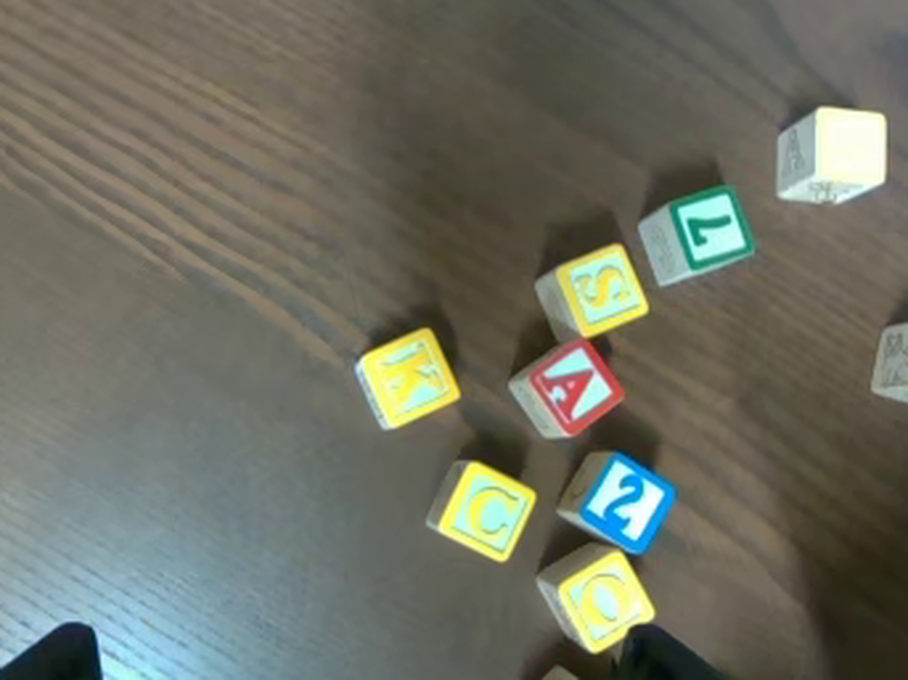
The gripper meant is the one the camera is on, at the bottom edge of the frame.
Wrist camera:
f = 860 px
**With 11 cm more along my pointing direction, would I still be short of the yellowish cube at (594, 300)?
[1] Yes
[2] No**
[1]

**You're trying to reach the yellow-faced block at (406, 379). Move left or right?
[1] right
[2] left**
[1]

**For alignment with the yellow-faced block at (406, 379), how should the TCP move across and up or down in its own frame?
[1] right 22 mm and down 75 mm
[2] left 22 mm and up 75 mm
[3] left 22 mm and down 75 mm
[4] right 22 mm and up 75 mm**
[1]

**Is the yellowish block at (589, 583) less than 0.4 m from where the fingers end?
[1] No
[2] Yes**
[2]

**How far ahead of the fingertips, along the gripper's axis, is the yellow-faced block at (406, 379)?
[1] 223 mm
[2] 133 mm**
[1]

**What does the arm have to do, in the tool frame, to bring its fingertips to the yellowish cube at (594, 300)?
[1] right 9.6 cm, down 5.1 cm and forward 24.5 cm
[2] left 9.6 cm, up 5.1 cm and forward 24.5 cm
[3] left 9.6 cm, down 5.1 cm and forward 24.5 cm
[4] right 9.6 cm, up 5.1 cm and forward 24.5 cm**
[1]

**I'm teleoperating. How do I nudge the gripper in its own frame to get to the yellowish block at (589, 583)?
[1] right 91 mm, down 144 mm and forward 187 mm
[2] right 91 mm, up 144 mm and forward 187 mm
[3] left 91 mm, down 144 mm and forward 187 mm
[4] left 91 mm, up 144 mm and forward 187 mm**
[1]

